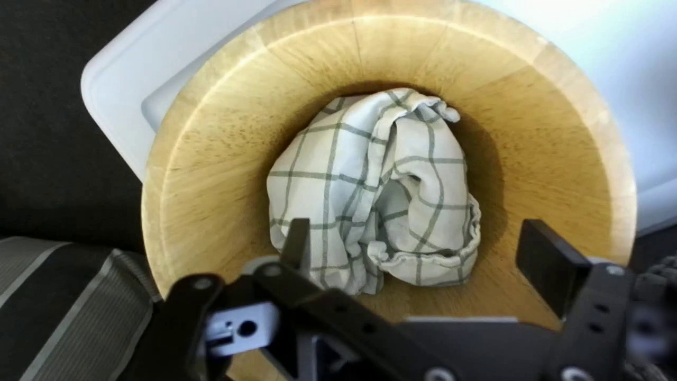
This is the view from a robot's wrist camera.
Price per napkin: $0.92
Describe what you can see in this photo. A crumpled checked cloth lies inside a round wooden bowl, seen from above. The bowl rests partly over a white plastic-looking surface, with a dark area and striped fabric to the left. Dark gripper parts reach in from the bottom of the view.
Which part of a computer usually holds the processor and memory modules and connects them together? The motherboard
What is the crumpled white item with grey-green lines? A checked cloth
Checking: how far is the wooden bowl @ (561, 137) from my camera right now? about 23.7 centimeters
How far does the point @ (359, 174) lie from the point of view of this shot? about 30.3 centimeters
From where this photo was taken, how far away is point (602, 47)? about 31.3 centimeters
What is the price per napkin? The price per napkin is $0.92.
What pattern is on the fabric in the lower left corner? It has stripes in dark and lighter grey tones.
